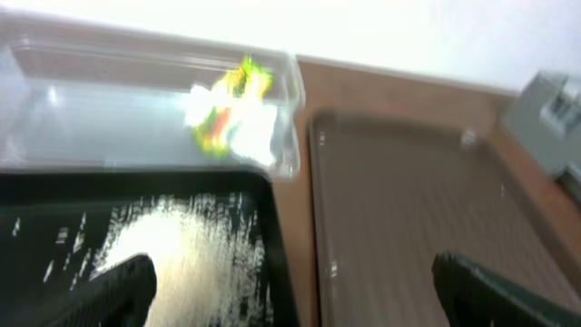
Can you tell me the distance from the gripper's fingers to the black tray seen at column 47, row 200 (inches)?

11.3

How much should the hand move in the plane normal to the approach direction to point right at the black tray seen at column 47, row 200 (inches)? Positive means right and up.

(-8.9, -3.0)

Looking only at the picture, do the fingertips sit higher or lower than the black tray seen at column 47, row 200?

lower

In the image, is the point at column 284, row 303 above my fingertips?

no

